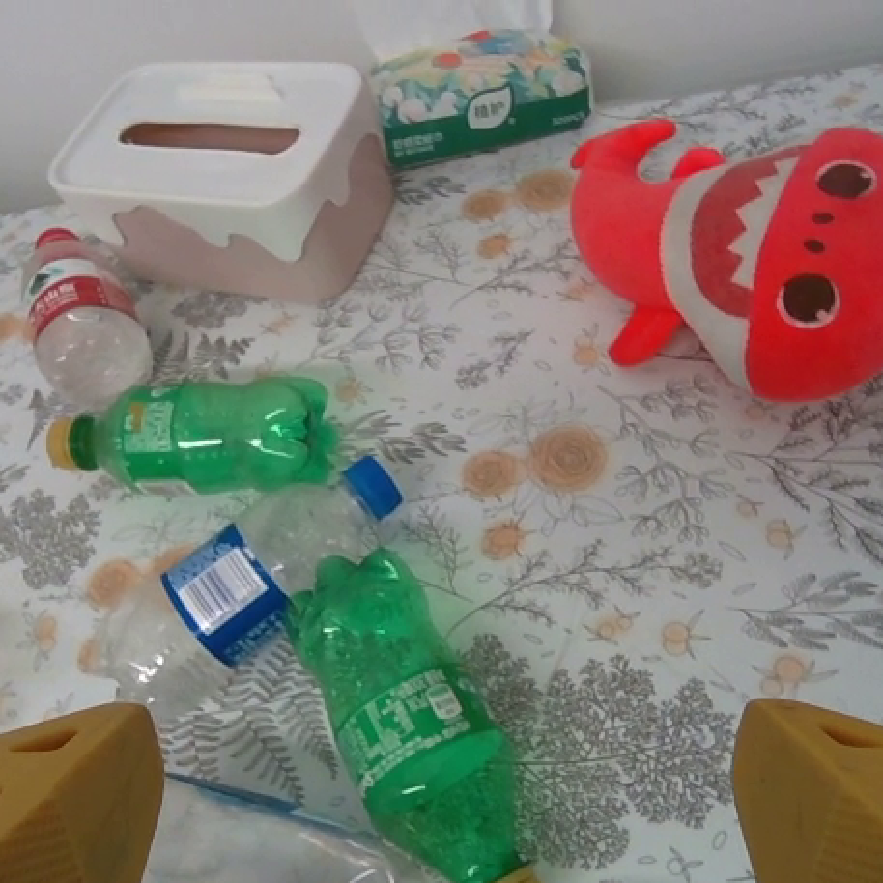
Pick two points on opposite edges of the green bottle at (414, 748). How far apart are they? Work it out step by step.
Real size ≈ 5.7 cm
Endpoints: (353, 780), (487, 712)
Apparent size = √((487 − 353)² + (780 − 712)²) = 150 px
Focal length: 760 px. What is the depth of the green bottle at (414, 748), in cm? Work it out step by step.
Distance = focal length × real size ÷ apparent size = 760 × 5.7 ÷ 150 = 28.9 cm
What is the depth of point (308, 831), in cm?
30.0
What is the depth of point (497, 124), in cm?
49.0
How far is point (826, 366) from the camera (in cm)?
32.9
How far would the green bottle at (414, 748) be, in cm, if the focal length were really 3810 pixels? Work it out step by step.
Distance = focal length × real size ÷ apparent size = 3810 × 5.7 ÷ 150 = 144.8 cm
